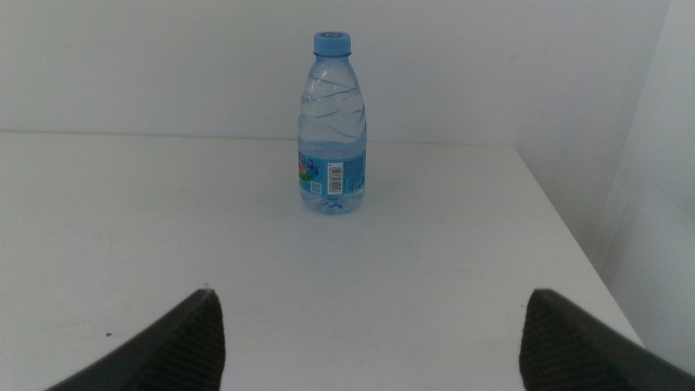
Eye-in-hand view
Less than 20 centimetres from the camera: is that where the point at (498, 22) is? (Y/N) N
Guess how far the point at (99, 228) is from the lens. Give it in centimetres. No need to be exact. Approximately 45 centimetres.
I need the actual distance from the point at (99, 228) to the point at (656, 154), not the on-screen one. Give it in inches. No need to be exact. It comes to 24 inches.
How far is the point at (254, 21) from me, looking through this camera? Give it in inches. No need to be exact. That's 22 inches.
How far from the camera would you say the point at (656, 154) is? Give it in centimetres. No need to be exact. About 57 centimetres.
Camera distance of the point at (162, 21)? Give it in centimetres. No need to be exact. Around 57 centimetres.
